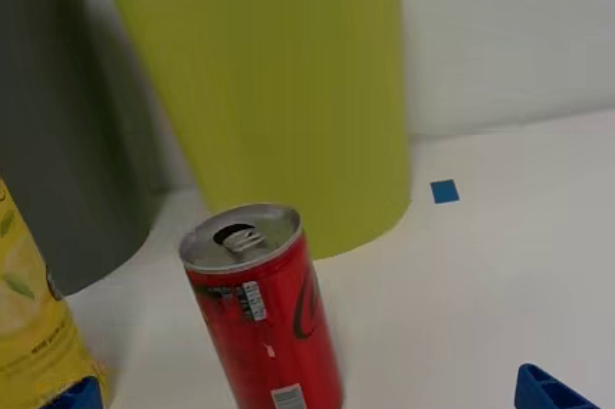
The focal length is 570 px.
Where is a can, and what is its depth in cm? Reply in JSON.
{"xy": [255, 284], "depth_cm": 21.7}
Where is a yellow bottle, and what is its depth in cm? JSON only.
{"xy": [20, 342], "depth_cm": 26.2}
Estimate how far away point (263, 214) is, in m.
0.249
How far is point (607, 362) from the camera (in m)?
0.267
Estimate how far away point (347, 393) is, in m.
0.286
